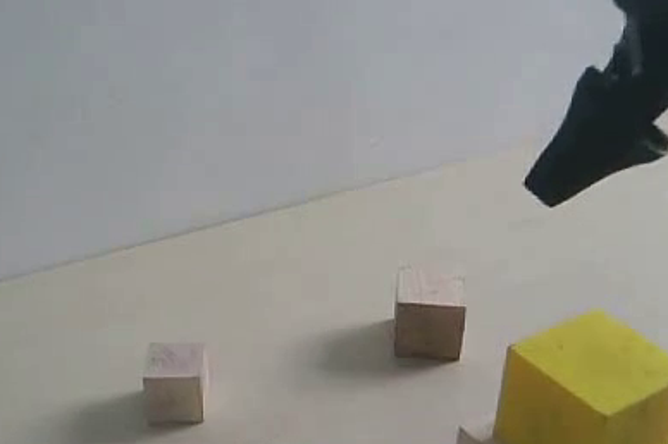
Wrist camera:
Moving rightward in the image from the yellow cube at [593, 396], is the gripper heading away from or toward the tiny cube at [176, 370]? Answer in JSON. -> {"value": "away from"}
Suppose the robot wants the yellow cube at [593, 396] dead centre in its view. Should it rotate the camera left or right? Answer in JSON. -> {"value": "right"}
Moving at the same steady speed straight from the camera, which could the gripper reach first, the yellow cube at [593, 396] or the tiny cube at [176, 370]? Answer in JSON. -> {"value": "the yellow cube"}
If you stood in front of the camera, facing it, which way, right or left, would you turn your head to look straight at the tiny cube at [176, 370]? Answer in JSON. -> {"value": "right"}
